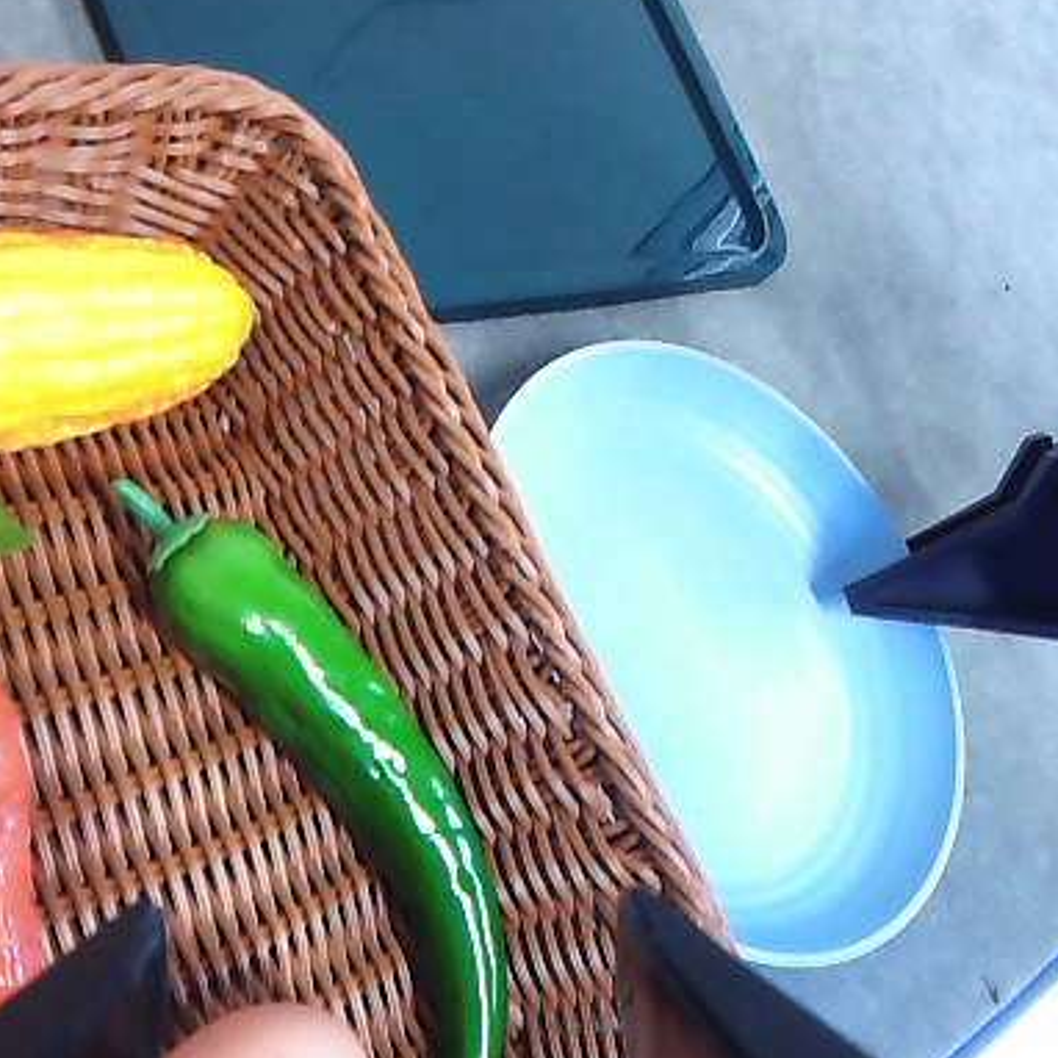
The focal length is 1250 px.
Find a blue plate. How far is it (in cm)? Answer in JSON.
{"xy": [751, 685], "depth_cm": 42.4}
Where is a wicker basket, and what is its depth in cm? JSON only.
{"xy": [317, 322], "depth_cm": 32.6}
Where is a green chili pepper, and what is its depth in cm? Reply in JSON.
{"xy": [342, 732], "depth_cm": 29.2}
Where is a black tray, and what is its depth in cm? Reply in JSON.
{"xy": [447, 117], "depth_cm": 44.2}
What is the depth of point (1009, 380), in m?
0.59
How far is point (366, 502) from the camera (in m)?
0.32
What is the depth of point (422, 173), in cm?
42.4
